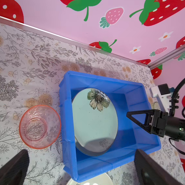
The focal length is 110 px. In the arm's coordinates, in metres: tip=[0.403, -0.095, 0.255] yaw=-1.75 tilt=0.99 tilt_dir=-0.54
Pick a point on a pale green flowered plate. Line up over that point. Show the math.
Pale green flowered plate: pixel (95, 123)
Spot straight below the gripper: (37, 150)
Error right in the image ≈ 0.168 m
Error up in the image ≈ 0.071 m
Image right, in the arm's axes = (cos(yaw), sin(yaw)) = (cos(-1.75), sin(-1.75)) = (-0.178, -0.984)
Image up, in the arm's axes = (-sin(yaw), cos(yaw)) = (0.984, -0.178)
Move = error right · image right + error up · image up = 0.168 · (-0.178, -0.984) + 0.071 · (0.984, -0.178) = (0.040, -0.178) m
Goal = tip + move = (0.403, -0.095) + (0.040, -0.178) = (0.443, -0.273) m
Length of the move = √(0.040² + (-0.178)²) = 0.182 m
Lined up to begin with (within 0.02 m)? 0.182 ≥ 0.02, so no
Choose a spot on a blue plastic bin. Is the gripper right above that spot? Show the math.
Blue plastic bin: pixel (65, 122)
Spot straight below the gripper: (37, 150)
Error right in the image ≈ 0.040 m
Error up in the image ≈ 0.055 m
Image right, in the arm's axes = (cos(yaw), sin(yaw)) = (cos(-1.75), sin(-1.75)) = (-0.178, -0.984)
Image up, in the arm's axes = (-sin(yaw), cos(yaw)) = (0.984, -0.178)
Move = error right · image right + error up · image up = 0.040 · (-0.178, -0.984) + 0.055 · (0.984, -0.178) = (0.047, -0.049) m
Goal = tip + move = (0.403, -0.095) + (0.047, -0.049) = (0.450, -0.144) m
Length of the move = √(0.047² + (-0.049)²) = 0.068 m
Lined up (within 0.02 m)? 0.068 ≥ 0.02, so no
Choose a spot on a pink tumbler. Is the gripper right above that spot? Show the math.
Pink tumbler: pixel (40, 126)
Spot straight below the gripper: (37, 150)
Error right in the image ≈ -0.002 m
Error up in the image ≈ 0.057 m
Image right, in the arm's axes = (cos(yaw), sin(yaw)) = (cos(-1.75), sin(-1.75)) = (-0.178, -0.984)
Image up, in the arm's axes = (-sin(yaw), cos(yaw)) = (0.984, -0.178)
Move = error right · image right + error up · image up = -0.002 · (-0.178, -0.984) + 0.057 · (0.984, -0.178) = (0.056, -0.008) m
Goal = tip + move = (0.403, -0.095) + (0.056, -0.008) = (0.459, -0.103) m
Length of the move = √(0.056² + (-0.008)²) = 0.057 m
Lined up (within 0.02 m)? 0.057 ≥ 0.02, so no
